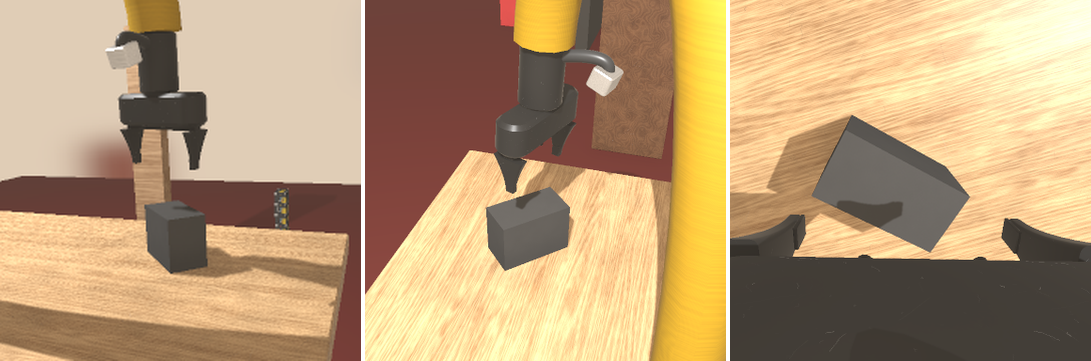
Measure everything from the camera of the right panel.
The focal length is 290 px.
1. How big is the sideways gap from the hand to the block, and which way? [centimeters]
Left 0.4 cm.
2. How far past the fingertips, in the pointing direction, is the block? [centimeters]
6.2 cm.
